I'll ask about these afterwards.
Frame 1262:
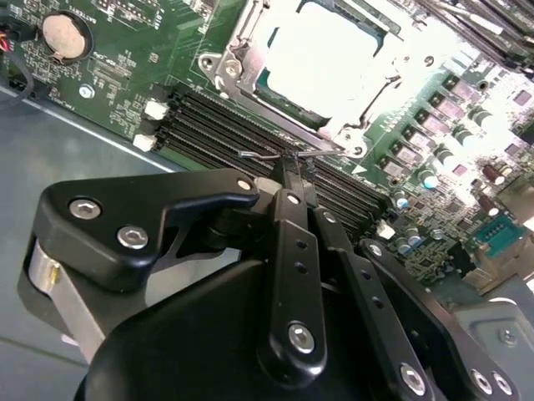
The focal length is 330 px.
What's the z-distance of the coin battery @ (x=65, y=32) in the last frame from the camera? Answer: About 15.7 centimetres.
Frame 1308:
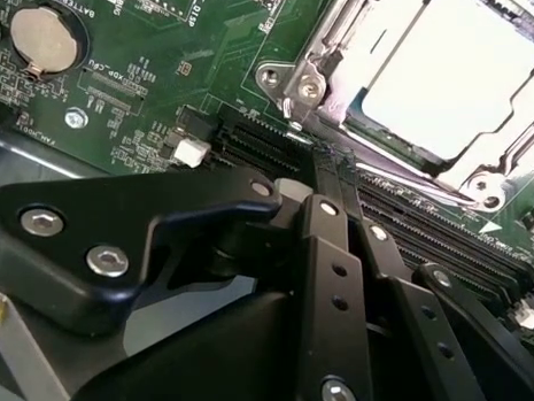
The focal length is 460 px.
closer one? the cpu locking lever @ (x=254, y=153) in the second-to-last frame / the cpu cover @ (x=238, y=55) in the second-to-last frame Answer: The cpu cover.
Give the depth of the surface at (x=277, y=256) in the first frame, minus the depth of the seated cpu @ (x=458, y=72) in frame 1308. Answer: -5.0 centimetres.
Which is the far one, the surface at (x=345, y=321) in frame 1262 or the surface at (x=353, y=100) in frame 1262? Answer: The surface at (x=353, y=100) in frame 1262.
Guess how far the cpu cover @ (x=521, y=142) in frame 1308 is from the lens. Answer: About 14.7 centimetres.
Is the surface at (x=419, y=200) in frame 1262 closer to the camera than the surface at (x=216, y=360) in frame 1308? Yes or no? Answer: No.
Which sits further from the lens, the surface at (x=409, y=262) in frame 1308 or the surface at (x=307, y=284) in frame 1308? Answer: The surface at (x=409, y=262) in frame 1308.
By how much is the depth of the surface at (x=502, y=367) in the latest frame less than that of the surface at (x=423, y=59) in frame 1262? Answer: 6.6 centimetres.
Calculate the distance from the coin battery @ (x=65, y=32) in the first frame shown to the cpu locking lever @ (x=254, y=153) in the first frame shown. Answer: About 11.0 centimetres.
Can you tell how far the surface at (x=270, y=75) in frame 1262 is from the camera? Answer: About 16.1 centimetres.
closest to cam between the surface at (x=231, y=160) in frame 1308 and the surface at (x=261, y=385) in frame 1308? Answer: The surface at (x=261, y=385) in frame 1308.
